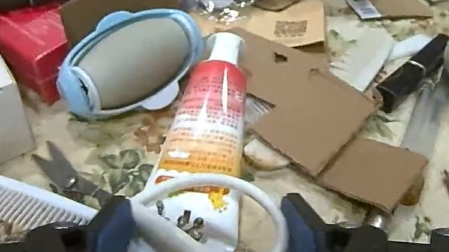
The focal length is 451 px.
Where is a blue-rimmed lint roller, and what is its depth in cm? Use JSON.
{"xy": [129, 62], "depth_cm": 23.0}
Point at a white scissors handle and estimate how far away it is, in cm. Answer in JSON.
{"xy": [234, 233], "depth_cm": 17.5}
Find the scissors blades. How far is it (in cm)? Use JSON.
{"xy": [66, 176], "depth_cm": 20.5}
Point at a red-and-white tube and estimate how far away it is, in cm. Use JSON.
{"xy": [210, 113], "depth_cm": 21.1}
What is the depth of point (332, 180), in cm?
19.4
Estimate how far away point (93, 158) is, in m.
0.22
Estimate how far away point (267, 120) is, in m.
0.22
